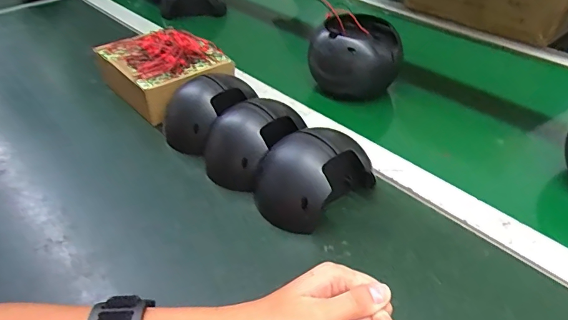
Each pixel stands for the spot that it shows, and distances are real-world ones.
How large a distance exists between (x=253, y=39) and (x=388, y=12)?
0.308 m

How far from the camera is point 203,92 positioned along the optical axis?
53.4 centimetres

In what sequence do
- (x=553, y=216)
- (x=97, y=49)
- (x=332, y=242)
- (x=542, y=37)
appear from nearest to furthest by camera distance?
1. (x=332, y=242)
2. (x=553, y=216)
3. (x=97, y=49)
4. (x=542, y=37)

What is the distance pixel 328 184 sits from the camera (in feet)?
1.388

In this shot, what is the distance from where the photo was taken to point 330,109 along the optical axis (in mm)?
671

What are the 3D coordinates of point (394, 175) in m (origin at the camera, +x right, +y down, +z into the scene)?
(0.123, 0.018, 0.496)

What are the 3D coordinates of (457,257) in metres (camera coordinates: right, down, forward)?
(0.161, 0.090, 0.412)

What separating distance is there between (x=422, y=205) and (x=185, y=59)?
13.46 inches

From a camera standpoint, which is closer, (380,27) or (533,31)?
(380,27)

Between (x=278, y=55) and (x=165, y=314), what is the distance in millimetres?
799

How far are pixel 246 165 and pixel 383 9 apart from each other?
68.2cm

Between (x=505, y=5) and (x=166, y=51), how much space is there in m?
0.608

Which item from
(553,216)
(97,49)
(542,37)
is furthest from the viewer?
(542,37)

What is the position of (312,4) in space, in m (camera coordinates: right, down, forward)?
(0.086, -0.470, 1.344)

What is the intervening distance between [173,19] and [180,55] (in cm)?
33.3

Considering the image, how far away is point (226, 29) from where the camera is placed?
943 mm

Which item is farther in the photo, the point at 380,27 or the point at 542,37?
the point at 542,37

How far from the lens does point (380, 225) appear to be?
1.435ft

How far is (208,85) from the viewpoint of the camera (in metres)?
0.529

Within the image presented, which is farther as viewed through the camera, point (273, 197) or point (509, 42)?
point (509, 42)

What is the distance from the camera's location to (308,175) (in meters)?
0.431

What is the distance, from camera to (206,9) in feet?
2.908

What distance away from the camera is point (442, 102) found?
0.847 meters
